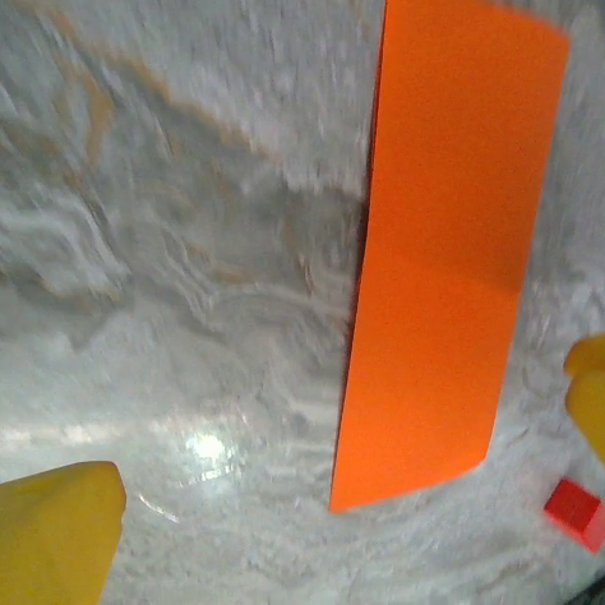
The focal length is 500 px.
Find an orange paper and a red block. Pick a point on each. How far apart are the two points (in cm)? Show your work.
Orange paper: at (472, 69), depth: about 18.1 cm
Red block: at (577, 509), depth: about 34.8 cm
Gap across the image: about 25.7 cm
Depth gap = 34.8 - 18.1 = 16.7 cm
Distance = sqrt(gap across the image^2 + depth gap^2) = sqrt(25.7^2 + 16.7^2) = 30.6 cm
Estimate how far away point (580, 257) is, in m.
0.28
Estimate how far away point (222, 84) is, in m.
0.13
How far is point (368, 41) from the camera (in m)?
0.15
